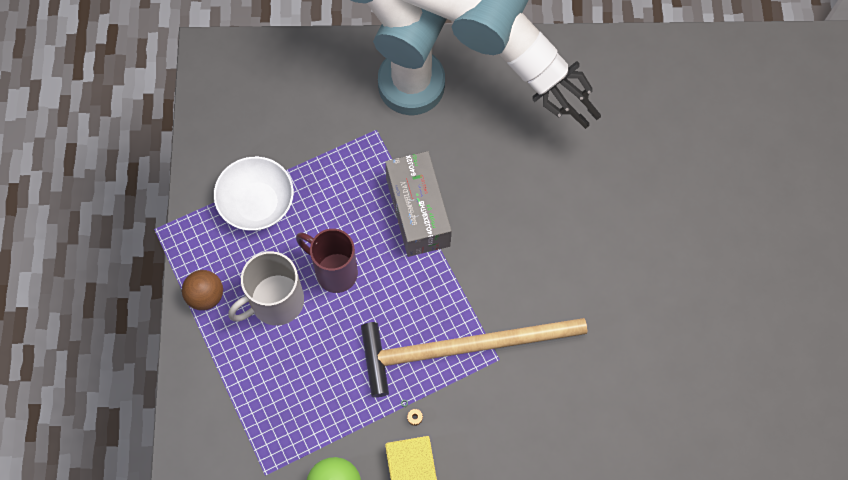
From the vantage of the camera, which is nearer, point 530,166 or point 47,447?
point 530,166

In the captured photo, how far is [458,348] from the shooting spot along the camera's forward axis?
1693mm

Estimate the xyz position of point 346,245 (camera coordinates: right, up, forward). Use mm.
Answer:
(-117, -8, 1706)

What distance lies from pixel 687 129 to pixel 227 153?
29.60 inches

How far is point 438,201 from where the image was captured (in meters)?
1.721

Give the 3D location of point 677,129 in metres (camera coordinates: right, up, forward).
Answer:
(0.416, 0.181, 1.847)

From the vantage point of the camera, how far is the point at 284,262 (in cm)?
167.5

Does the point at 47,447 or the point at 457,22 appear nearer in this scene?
the point at 457,22

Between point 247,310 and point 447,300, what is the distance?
1.005 feet

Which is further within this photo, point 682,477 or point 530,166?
point 530,166

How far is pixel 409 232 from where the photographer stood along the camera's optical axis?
1.704 m

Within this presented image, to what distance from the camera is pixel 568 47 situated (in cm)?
189.6

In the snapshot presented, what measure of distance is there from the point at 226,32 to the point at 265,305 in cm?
53.2

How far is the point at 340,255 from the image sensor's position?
5.781 feet

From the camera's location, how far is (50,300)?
8.661 feet

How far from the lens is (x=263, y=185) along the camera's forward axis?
5.906 ft

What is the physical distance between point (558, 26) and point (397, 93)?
0.310 m
